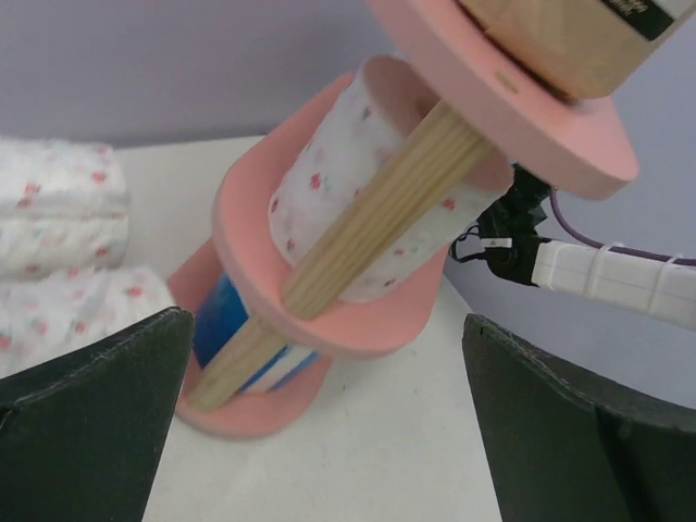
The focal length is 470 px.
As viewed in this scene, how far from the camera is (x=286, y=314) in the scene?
0.903 feet

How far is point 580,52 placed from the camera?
19.7 cm

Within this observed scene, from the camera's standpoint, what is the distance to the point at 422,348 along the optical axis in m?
0.624

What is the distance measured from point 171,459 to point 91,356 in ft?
1.050

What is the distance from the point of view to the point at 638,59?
19.9 centimetres

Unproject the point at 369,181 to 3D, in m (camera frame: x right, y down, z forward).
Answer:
(0.011, -0.041, 0.244)

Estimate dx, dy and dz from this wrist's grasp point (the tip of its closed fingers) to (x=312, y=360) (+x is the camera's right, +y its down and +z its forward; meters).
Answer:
(-0.025, 0.072, 0.280)

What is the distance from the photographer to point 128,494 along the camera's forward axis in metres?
0.106

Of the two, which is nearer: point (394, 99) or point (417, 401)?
point (394, 99)

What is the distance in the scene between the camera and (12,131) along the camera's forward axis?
0.431 m

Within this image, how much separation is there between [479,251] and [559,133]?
0.419 m

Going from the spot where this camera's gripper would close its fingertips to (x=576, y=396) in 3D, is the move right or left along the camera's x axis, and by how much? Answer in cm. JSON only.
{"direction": "right", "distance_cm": 4.7}

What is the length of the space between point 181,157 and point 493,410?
0.542 m

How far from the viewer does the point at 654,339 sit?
2.068 ft

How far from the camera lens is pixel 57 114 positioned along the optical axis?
0.449 m

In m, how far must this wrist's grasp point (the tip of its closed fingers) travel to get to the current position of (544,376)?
0.073

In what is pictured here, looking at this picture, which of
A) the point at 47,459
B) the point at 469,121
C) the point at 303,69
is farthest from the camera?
the point at 303,69

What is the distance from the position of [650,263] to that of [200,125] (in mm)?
531

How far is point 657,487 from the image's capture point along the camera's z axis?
5.8 cm

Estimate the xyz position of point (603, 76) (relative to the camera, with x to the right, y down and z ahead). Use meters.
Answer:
(0.110, -0.080, 0.204)

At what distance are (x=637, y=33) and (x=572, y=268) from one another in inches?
13.98

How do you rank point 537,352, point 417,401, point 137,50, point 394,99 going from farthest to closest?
point 417,401 → point 137,50 → point 394,99 → point 537,352

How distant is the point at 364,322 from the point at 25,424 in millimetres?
241

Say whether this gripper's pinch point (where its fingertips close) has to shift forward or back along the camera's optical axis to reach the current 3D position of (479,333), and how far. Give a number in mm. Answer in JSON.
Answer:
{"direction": "back", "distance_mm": 18}

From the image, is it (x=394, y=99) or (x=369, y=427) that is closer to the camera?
(x=394, y=99)

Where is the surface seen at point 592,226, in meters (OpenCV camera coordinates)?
(0.330, -0.046, 0.639)
